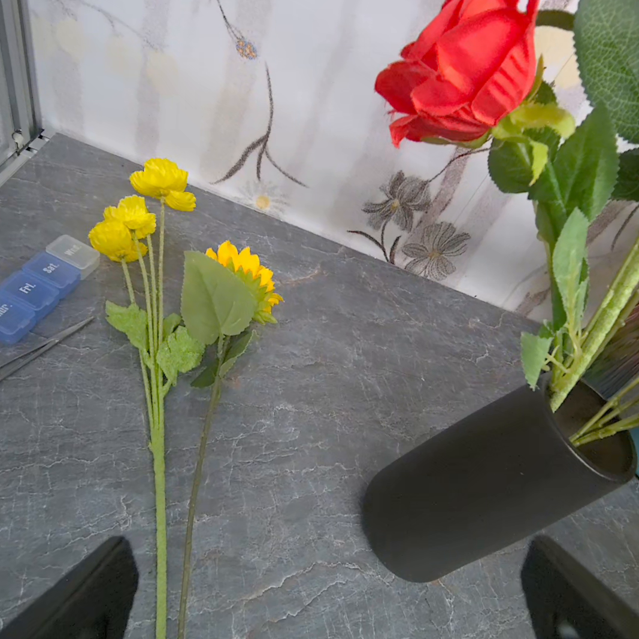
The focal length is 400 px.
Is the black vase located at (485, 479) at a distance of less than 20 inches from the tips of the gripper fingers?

Yes.

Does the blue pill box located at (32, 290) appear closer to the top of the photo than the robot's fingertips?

Yes.

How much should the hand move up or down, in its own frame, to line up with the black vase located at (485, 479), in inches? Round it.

down: 4

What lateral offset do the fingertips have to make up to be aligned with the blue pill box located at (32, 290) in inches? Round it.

left: 10

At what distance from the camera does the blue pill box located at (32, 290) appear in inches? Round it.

14

